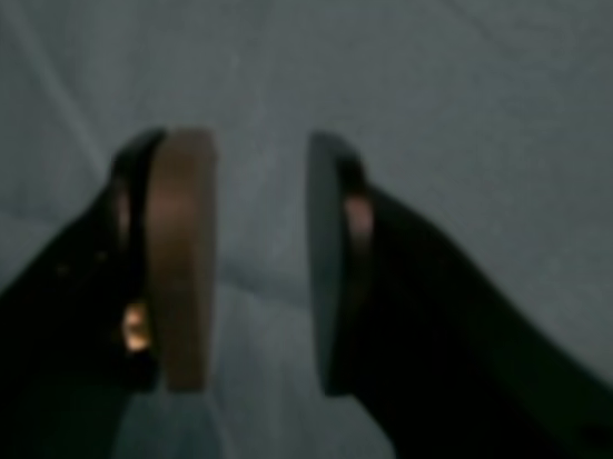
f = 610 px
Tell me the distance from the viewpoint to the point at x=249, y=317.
Roughly 19.0 cm.
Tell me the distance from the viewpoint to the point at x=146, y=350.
Roughly 9.2 cm.
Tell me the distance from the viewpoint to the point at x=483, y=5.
Roughly 18.0 cm.
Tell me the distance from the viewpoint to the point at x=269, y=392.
Roughly 18.8 cm.
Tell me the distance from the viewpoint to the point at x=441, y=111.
Roughly 18.1 cm.
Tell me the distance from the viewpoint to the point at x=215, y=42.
Roughly 19.6 cm.
